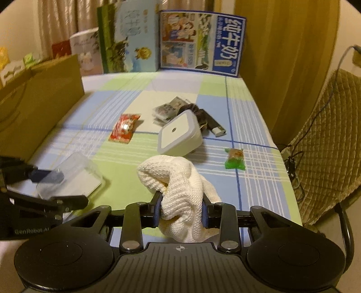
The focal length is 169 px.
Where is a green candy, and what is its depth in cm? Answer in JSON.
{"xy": [234, 159], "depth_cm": 24.1}
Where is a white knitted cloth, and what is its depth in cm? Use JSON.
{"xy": [178, 180], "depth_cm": 12.5}
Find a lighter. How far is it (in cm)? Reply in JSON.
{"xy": [214, 126], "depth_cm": 30.1}
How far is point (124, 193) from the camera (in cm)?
20.7
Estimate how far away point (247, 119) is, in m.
0.341
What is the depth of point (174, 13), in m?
0.404
